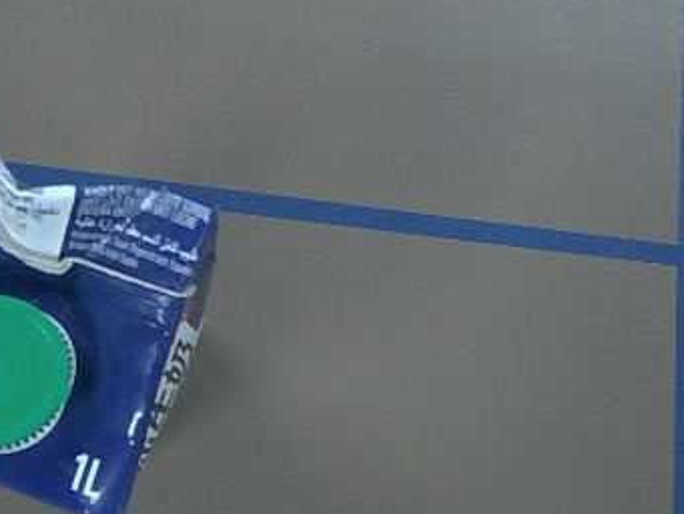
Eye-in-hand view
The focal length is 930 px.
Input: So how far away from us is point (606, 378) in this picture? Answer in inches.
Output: About 17.1 inches.
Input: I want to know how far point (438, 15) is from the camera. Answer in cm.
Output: About 44.3 centimeters from the camera.
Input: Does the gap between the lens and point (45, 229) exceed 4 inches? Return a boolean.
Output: true
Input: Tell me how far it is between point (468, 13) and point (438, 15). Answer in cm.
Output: ~1.5 centimeters
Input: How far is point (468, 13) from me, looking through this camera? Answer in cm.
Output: The camera is 44.6 centimeters from point (468, 13).
